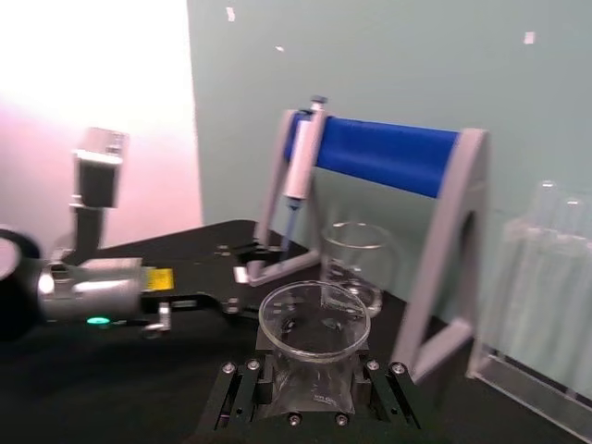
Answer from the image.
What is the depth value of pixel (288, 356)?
~5.8 inches
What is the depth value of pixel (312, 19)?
~23.4 inches
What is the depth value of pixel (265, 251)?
~15.9 inches
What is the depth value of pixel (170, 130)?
~38.7 inches
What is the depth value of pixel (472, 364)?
~16.0 inches
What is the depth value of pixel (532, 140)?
~15.0 inches
